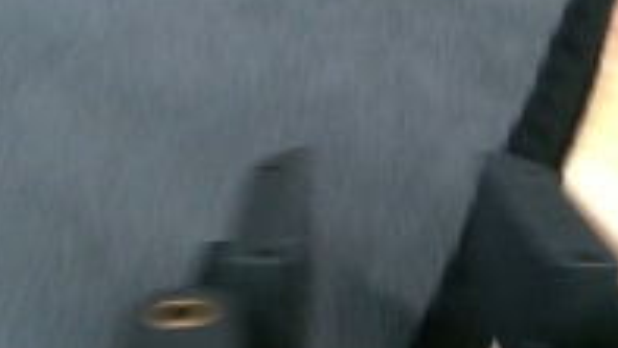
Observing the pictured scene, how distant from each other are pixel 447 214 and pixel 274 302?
0.191 feet

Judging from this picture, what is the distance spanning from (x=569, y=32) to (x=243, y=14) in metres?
0.076

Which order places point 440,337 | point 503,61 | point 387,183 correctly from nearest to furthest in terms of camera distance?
point 440,337 → point 387,183 → point 503,61

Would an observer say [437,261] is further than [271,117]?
No

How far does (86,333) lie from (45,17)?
8.3 centimetres

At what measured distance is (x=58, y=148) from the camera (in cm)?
13.3

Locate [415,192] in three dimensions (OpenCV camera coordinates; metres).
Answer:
(0.020, 0.004, 0.129)

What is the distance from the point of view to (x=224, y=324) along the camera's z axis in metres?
0.068

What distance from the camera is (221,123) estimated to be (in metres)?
0.140

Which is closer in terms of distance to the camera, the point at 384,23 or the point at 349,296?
the point at 349,296

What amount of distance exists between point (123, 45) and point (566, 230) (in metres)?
0.109

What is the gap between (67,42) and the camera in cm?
15.4

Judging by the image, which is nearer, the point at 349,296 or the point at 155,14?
the point at 349,296

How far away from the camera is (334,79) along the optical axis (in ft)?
0.488

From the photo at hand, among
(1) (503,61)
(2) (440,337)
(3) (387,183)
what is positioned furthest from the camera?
(1) (503,61)

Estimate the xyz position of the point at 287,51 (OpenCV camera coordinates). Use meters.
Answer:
(-0.005, -0.028, 0.155)

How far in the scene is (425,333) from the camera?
0.109 metres

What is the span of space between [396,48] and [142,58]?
0.056 meters

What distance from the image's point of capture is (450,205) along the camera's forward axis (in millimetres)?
127

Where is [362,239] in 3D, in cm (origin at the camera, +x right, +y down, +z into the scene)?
(1.0, 1.2, 12.2)

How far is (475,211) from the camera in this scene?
10.3 cm

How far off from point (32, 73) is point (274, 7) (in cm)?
5.6

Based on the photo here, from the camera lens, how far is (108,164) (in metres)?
0.132
